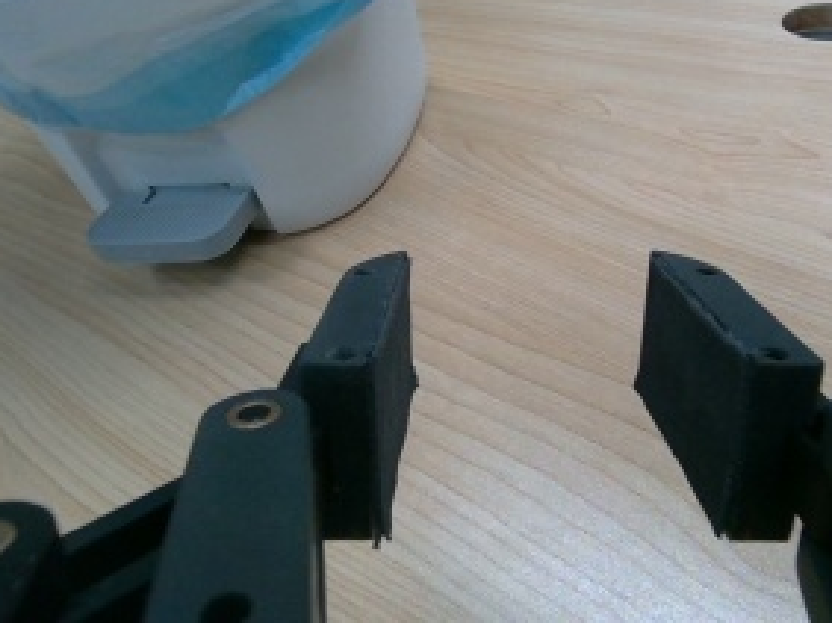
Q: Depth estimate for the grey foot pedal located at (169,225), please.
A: About 26.2 cm
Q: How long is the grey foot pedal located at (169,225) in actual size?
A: About 6.8 cm
